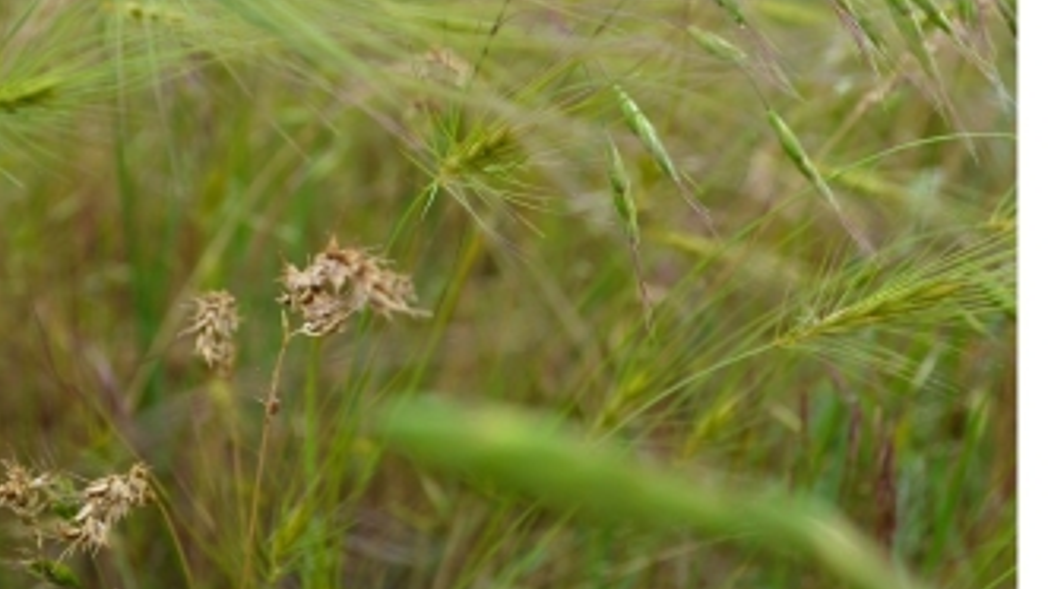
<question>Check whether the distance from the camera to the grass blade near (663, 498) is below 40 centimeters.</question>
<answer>Yes.</answer>
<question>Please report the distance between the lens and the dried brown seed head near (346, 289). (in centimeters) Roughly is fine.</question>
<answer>43</answer>
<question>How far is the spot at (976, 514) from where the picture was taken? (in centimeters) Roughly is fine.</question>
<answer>58</answer>
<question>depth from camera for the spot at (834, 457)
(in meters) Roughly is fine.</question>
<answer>0.58</answer>
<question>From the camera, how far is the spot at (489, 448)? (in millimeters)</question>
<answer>284</answer>
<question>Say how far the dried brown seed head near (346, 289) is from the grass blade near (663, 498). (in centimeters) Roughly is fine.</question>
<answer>15</answer>
